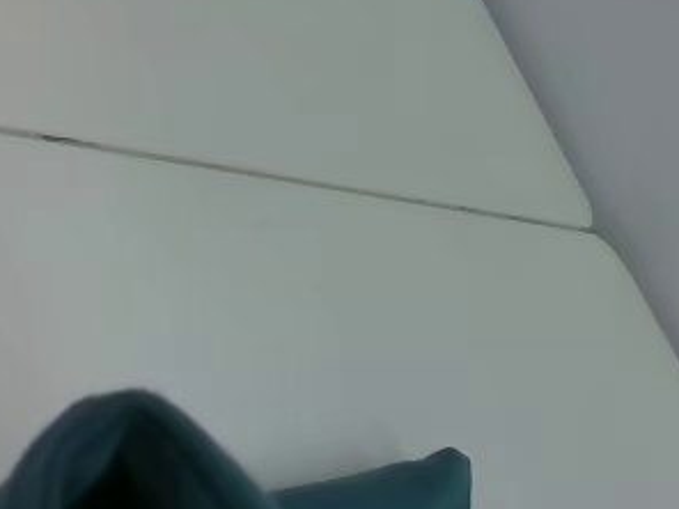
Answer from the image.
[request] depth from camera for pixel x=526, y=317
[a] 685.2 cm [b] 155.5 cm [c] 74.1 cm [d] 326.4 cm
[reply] c
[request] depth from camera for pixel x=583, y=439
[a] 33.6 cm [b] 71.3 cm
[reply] b
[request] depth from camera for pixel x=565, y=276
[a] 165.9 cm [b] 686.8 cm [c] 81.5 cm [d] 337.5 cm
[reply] c
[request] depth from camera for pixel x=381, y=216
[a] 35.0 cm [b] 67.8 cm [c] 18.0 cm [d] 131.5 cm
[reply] b
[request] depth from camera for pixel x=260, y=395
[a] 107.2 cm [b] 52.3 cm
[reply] b
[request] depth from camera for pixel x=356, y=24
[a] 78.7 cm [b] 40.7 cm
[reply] a
